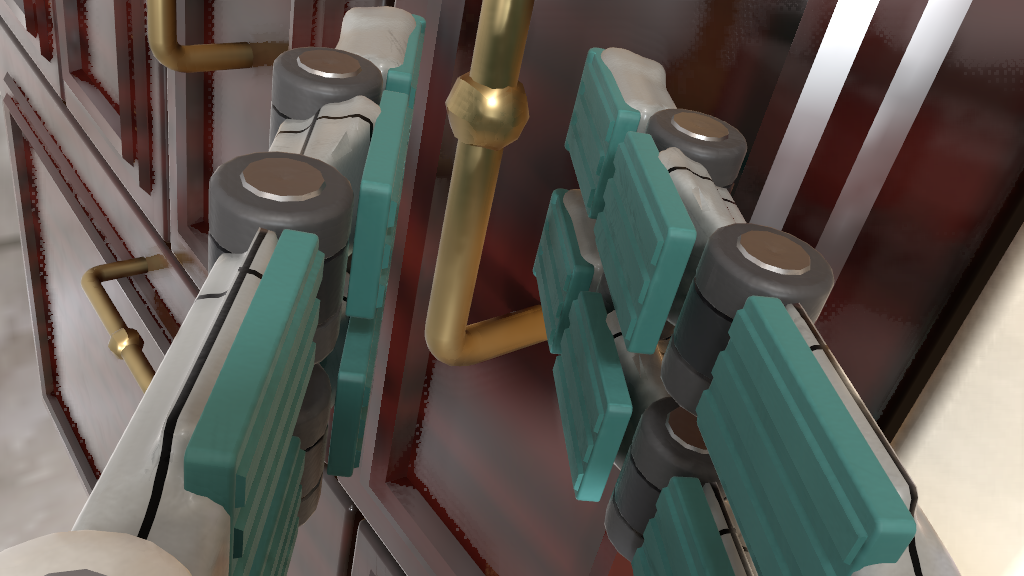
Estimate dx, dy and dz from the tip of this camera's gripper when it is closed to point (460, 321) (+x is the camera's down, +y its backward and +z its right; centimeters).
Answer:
(2.1, -4.2, -0.7)

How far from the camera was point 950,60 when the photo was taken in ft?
0.421

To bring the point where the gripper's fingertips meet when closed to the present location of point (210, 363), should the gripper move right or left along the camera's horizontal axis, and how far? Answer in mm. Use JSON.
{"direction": "left", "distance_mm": 20}

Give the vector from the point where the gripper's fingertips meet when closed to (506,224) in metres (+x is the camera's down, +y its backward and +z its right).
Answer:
(-0.002, -0.071, 0.003)

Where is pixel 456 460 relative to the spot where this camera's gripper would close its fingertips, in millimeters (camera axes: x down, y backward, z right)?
(65, -116, -12)

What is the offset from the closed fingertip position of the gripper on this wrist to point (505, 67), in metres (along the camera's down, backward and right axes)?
(-0.026, -0.009, 0.003)

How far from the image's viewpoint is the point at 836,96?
0.456 ft

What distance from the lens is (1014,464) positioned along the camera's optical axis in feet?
0.414

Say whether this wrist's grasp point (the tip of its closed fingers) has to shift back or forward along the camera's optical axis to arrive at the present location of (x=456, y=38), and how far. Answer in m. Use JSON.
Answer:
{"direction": "forward", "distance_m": 0.060}

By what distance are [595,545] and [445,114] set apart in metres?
0.113

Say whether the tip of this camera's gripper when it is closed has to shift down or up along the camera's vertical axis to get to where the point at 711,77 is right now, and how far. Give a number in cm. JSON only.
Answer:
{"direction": "up", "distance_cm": 2.5}

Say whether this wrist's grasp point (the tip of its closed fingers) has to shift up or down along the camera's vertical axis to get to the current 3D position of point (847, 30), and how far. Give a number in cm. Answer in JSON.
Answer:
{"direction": "up", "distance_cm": 2.5}

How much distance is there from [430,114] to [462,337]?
0.061m

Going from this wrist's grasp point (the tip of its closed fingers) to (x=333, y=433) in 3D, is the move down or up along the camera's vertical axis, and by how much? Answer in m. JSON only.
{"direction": "down", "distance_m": 0.033}

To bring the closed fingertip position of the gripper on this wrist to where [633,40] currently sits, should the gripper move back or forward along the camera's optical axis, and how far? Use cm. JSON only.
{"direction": "forward", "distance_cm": 2.6}

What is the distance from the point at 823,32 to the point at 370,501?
0.238 metres

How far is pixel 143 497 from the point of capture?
2.50 inches

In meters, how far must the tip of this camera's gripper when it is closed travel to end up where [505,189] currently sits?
0.069

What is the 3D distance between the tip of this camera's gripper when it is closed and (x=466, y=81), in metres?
0.027

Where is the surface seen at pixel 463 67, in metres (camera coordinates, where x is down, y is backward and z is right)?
(-0.053, -0.213, -0.012)
